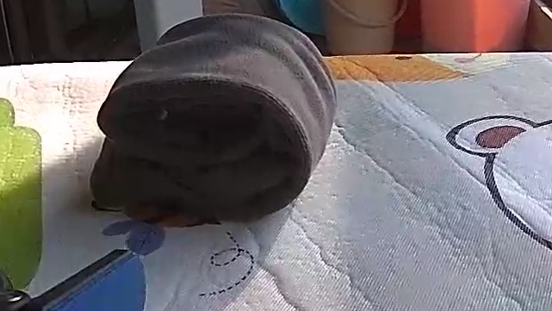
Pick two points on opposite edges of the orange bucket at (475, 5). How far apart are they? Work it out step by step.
Physical size ≈ 33.0 cm
Edge pixels: (421, 7), (529, 7)
Size in pixels = 529 − 421 = 108 px
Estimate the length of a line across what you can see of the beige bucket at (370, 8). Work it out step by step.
Physical size ≈ 26.1 cm
Edge pixels: (323, 10), (404, 8)
Size in pixels = √((404 − 323)² + (10 − 8)²) = 81 px
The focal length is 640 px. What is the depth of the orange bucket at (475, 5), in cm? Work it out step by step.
Depth = focal length × physical size / size in pixels = 640 × 33.0 / 108 = 195.6 cm
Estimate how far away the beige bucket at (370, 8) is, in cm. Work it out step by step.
Depth = focal length × physical size / size in pixels = 640 × 26.1 / 81 = 206.2 cm
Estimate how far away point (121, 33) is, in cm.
218.4
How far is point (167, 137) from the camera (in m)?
0.327
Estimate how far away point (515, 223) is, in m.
0.323
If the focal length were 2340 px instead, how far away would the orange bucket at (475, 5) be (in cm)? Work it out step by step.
Depth = focal length × physical size / size in pixels = 2340 × 33.0 / 108 = 715.0 cm
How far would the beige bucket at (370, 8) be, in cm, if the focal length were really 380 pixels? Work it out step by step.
Depth = focal length × physical size / size in pixels = 380 × 26.1 / 81 = 122.4 cm
